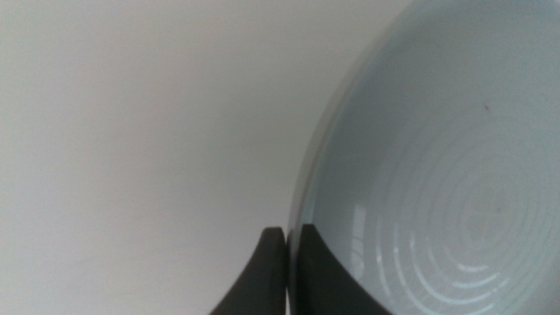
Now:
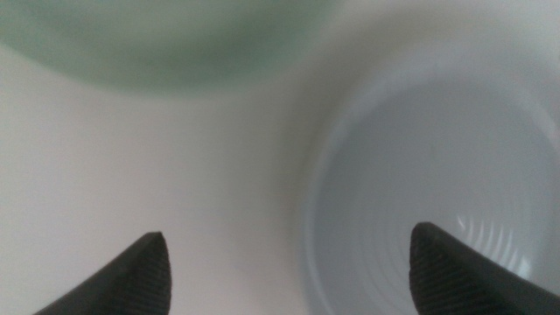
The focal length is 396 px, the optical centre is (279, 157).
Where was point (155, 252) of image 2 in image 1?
on the gripper
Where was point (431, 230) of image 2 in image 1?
on the gripper
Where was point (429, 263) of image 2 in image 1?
on the gripper
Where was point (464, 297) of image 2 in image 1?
on the gripper
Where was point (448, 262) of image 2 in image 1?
on the gripper
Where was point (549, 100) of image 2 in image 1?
out of view
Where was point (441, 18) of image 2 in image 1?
out of view
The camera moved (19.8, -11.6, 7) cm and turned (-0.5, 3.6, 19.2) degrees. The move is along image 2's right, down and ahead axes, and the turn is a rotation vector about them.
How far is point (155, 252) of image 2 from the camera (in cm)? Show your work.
Match in image 1: it moves with the camera, so can't triangulate
Depth ≈ 10.7 cm
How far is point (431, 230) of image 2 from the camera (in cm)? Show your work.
Match in image 1: it moves with the camera, so can't triangulate
Depth ≈ 11.1 cm
